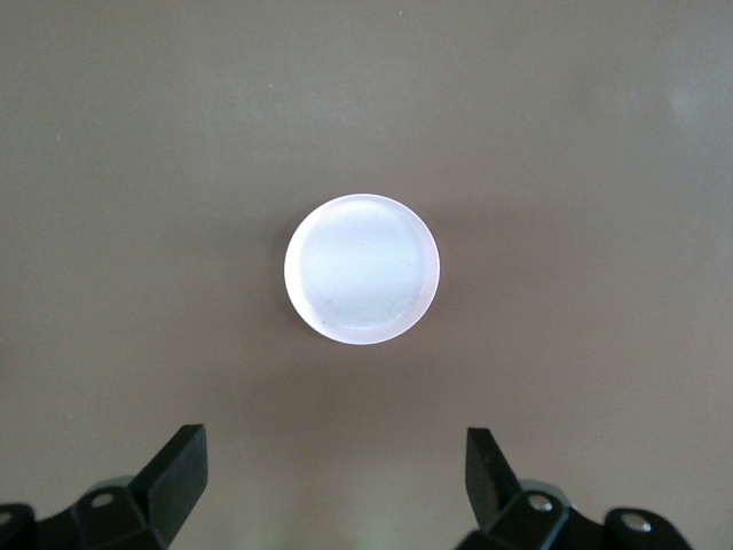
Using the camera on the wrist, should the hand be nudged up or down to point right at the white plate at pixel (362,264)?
Up.
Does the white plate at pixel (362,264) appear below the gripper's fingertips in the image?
No.
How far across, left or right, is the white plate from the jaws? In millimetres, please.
Right: 6 millimeters.
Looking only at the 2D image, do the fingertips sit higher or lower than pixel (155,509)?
Higher.
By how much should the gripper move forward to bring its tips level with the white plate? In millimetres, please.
Roughly 383 millimeters.
